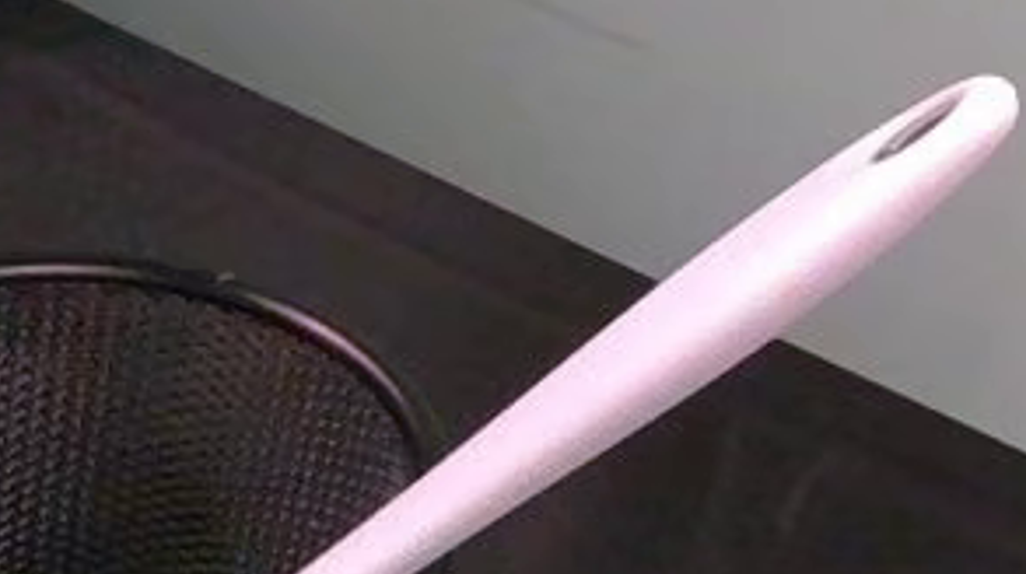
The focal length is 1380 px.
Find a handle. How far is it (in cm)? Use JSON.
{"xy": [877, 187], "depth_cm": 13.7}
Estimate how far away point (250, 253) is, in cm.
39.1
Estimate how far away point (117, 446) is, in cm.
20.9
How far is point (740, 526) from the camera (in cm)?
35.6
